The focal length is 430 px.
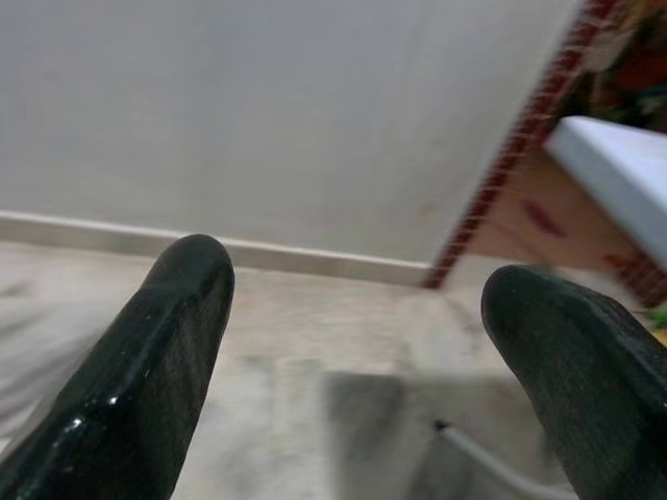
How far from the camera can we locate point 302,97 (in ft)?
2.855

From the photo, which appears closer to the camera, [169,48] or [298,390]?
[169,48]

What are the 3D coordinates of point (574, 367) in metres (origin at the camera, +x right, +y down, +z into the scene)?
(0.041, 0.020, 0.071)

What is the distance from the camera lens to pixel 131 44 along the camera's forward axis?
0.795m

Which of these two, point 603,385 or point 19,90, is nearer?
point 603,385

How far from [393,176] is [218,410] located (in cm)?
65.4

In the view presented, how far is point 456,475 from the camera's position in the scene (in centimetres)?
88.6

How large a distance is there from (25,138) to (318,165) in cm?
60.6

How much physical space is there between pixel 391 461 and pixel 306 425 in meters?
0.191

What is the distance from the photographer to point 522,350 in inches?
3.45

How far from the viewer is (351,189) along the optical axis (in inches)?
40.47

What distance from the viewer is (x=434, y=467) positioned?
88.7 centimetres

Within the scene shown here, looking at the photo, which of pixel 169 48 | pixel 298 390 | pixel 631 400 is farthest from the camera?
pixel 298 390

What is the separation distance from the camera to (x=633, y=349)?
0.064 m

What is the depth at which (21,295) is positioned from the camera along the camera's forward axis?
3.020 ft

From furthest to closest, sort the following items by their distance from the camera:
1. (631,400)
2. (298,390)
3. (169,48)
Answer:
1. (298,390)
2. (169,48)
3. (631,400)

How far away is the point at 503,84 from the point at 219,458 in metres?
0.965

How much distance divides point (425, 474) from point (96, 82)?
1.032 m

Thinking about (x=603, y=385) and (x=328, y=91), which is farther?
(x=328, y=91)

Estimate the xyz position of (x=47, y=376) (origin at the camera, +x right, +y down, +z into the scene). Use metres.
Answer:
(-0.568, 0.248, 0.828)

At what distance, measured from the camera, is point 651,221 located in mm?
410

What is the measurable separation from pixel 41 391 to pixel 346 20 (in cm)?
92.4

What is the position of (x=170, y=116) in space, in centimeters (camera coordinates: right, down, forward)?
(-33.9, -27.7, 86.2)
